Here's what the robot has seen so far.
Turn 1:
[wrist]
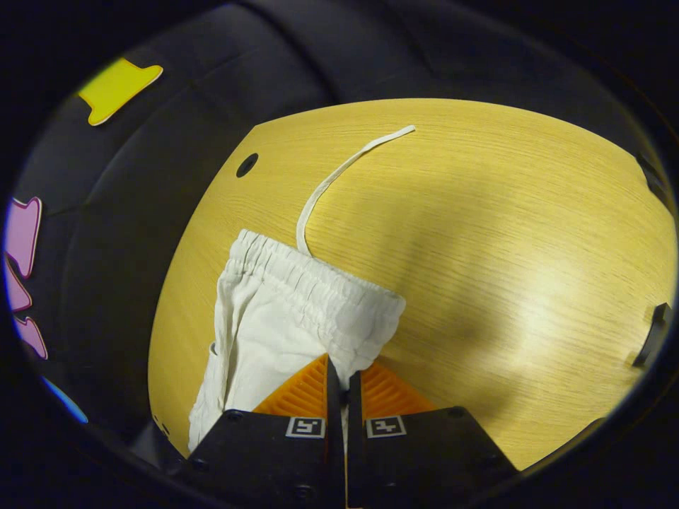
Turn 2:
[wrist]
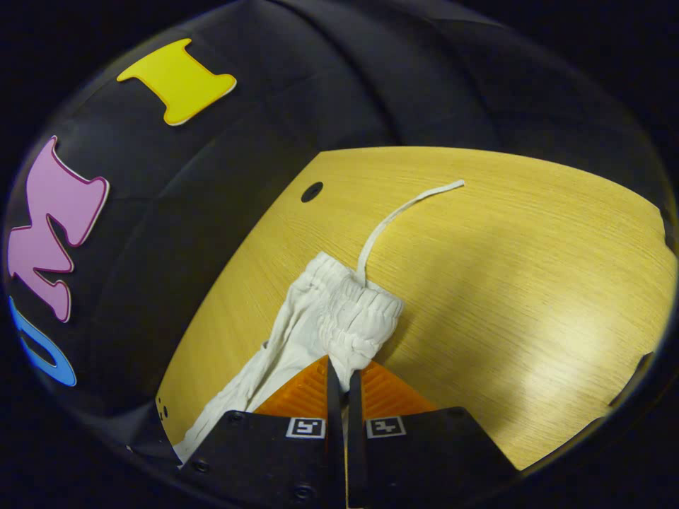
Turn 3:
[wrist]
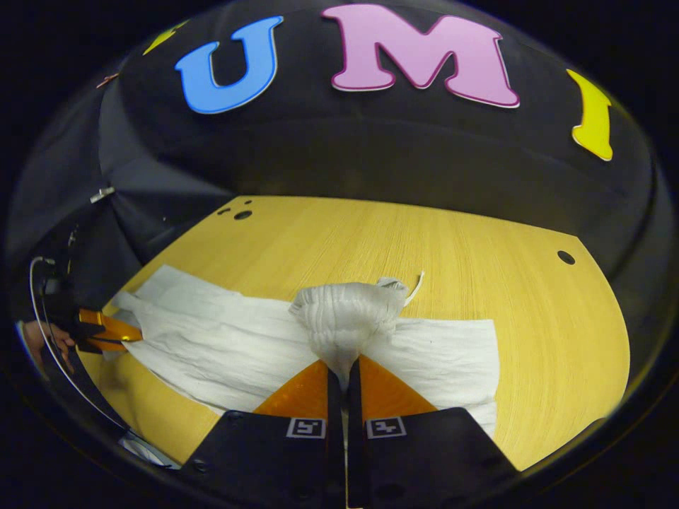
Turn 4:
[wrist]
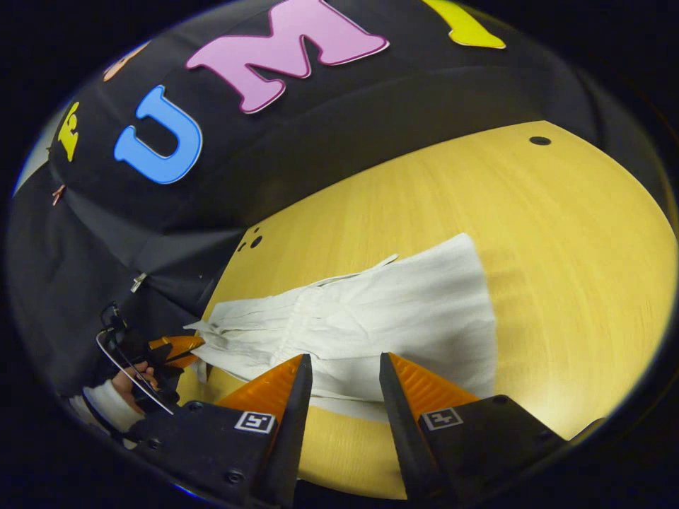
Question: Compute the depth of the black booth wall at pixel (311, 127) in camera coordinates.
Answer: About 46.9cm from the camera.

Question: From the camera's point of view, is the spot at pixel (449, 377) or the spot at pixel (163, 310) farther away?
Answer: That's the spot at pixel (163, 310).

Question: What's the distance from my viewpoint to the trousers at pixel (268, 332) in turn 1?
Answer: Somewhere near 16.8cm.

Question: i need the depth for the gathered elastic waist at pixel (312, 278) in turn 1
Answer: Depth: 16.4cm.

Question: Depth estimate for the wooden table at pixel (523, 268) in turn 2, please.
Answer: It's about 13.5cm away.

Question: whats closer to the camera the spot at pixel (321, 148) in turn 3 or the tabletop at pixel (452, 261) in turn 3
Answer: the tabletop at pixel (452, 261) in turn 3

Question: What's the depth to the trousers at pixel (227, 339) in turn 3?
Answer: It's roughly 24.5cm from the lens.

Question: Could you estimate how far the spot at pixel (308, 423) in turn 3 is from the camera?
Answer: Around 6.0cm.

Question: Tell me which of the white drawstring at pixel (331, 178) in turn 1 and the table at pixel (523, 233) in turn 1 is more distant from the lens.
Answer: That's the white drawstring.

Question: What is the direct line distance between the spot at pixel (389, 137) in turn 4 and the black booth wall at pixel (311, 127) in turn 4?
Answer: Just about 19.9cm.

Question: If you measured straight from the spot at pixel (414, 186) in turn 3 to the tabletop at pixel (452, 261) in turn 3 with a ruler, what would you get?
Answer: Close to 25.4cm.

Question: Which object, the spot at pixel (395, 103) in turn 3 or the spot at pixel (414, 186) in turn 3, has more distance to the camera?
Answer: The more distant is the spot at pixel (414, 186) in turn 3.

